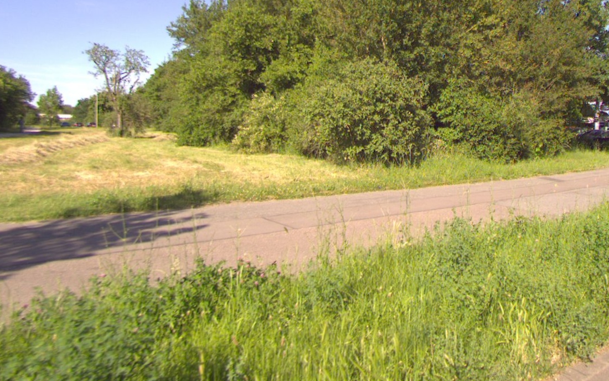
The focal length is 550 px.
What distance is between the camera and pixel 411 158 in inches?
587

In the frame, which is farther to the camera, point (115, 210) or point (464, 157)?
point (464, 157)

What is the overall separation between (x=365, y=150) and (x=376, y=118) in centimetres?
83

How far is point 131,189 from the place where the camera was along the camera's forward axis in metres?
9.53

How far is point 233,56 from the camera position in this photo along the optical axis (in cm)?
2299

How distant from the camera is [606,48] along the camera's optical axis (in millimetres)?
25617

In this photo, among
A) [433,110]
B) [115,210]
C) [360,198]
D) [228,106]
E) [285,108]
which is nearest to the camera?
[115,210]

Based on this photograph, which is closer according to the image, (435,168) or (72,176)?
(72,176)

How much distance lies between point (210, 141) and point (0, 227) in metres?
21.0

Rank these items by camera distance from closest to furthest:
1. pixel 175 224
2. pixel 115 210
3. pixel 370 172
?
1. pixel 175 224
2. pixel 115 210
3. pixel 370 172

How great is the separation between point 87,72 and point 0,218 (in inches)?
1681

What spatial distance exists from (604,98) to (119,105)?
38.0m

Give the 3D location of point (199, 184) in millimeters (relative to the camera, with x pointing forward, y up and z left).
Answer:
(10232, 111, 1867)

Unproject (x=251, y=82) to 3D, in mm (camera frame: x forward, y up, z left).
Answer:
(25279, 4740, 2379)

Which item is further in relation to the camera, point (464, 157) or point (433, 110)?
point (433, 110)

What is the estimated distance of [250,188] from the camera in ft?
32.7

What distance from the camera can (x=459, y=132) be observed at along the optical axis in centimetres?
1694

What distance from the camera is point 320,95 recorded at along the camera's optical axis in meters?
13.8

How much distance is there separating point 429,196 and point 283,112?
1170 cm

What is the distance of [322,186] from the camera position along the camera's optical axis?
34.9 feet

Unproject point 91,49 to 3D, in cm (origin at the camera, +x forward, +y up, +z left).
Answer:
(4695, 1126, 1745)

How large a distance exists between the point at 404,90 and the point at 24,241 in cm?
949

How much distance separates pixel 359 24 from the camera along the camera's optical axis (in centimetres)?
1676
